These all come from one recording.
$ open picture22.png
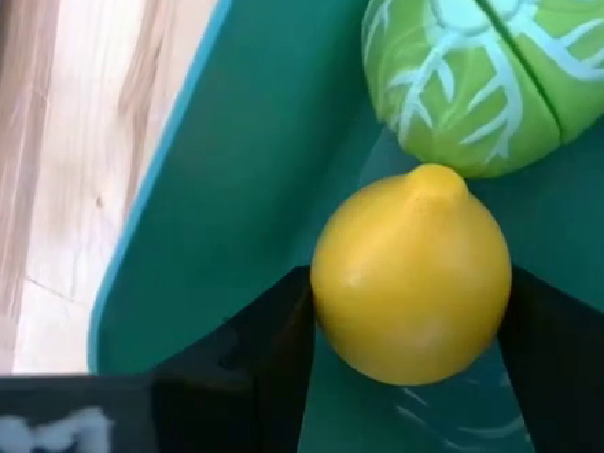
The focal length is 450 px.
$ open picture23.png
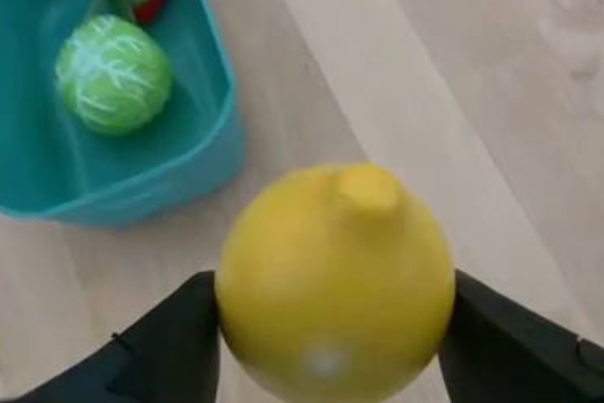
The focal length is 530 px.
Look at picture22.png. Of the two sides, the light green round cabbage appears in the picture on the right.
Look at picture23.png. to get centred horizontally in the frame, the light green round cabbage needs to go right.
